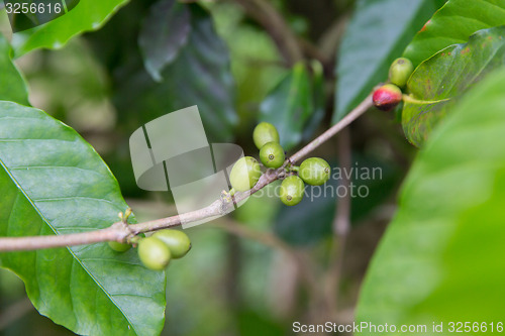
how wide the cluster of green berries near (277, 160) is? About 3.9 centimeters
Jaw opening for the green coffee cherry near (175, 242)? About 1.1 centimeters
